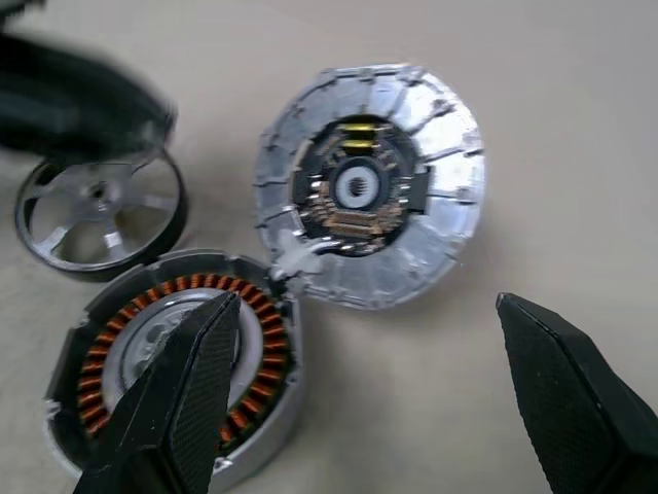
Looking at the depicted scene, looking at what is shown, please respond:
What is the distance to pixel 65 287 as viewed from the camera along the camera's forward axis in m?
0.181

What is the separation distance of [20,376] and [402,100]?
172 mm

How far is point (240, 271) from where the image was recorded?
0.155 meters

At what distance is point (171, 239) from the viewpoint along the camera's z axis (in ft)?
0.617

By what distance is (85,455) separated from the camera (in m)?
0.116

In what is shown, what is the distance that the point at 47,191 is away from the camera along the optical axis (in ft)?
0.615

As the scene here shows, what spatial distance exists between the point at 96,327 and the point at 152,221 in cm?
6.6

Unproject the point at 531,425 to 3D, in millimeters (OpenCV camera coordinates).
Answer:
(44, 37, 85)

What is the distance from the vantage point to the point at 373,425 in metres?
0.131

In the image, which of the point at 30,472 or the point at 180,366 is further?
the point at 30,472

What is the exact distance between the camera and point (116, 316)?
5.82 inches

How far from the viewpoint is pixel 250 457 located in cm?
11.6

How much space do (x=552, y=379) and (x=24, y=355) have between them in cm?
18.3

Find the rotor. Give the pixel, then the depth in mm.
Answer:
[99,211], 181 mm

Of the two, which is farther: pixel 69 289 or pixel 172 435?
pixel 69 289

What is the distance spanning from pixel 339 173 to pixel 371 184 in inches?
0.48

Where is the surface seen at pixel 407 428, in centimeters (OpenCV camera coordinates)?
(2.7, 5.7, 12.8)

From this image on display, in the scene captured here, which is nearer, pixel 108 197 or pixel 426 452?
pixel 426 452
